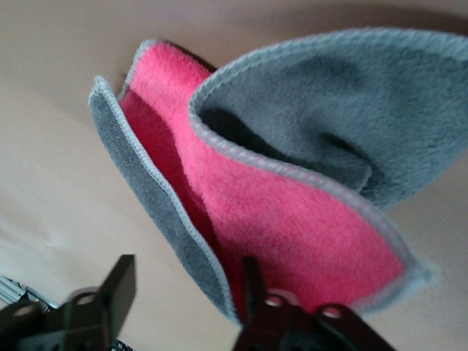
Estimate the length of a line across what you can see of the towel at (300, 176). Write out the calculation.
True span ≈ 14.7 cm
Edges: (130, 185), (445, 169)
Span in the image = √((445 − 130)² + (185 − 169)²) = 315 px
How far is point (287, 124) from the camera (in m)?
0.138
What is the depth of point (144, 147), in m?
0.158
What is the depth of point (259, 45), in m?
0.140
